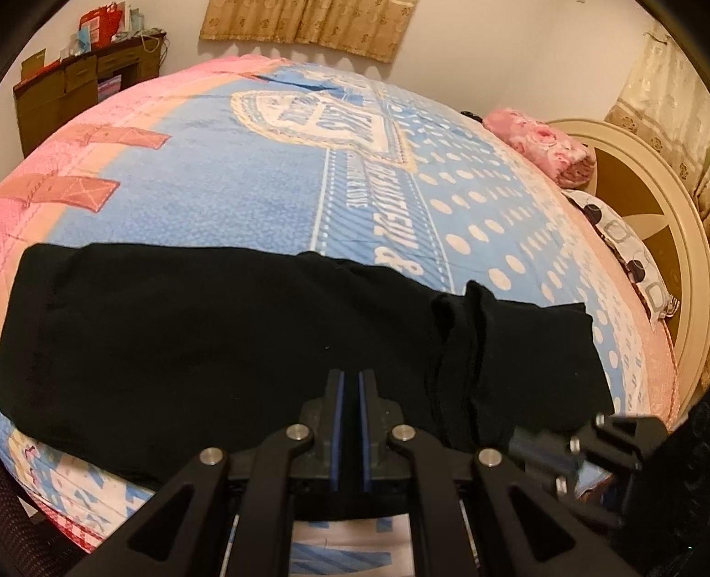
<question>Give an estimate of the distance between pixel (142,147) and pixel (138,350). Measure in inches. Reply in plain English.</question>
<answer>Around 11.8 inches.</answer>
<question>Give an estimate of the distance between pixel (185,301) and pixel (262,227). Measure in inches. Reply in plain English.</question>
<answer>Around 4.3 inches.</answer>
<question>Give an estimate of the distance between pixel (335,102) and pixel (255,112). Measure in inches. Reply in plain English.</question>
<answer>Around 9.4 inches.</answer>
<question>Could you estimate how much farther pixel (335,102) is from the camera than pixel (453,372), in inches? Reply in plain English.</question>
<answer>Pixel (335,102) sits 15.0 inches further back.</answer>
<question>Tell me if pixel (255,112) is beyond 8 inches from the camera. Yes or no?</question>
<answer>yes</answer>
